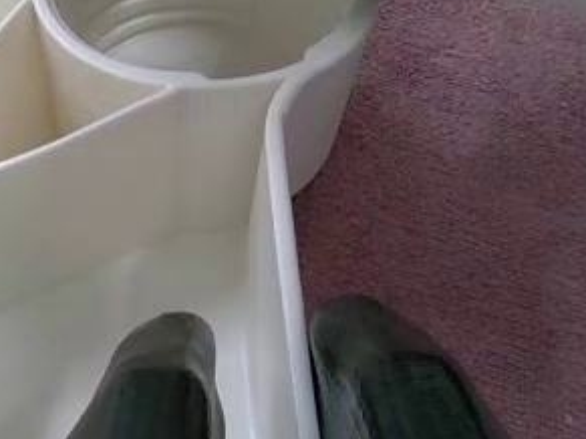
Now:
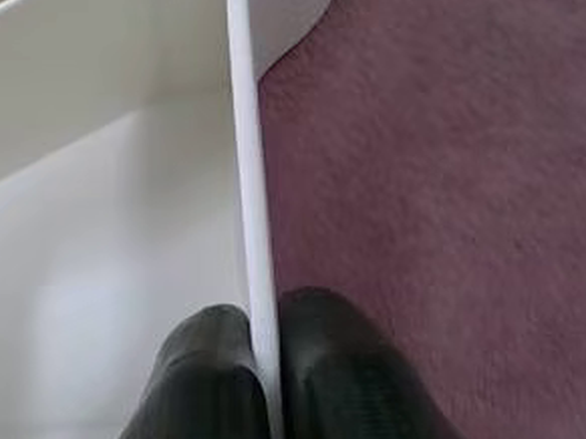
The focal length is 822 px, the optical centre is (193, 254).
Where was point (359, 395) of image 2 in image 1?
on the gripper
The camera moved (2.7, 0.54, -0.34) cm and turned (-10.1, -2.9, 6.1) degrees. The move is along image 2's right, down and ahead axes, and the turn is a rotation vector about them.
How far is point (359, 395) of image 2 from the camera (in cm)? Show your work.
Same point in image 1: it moves with the camera, so can't triangulate
Depth ≈ 6.7 cm
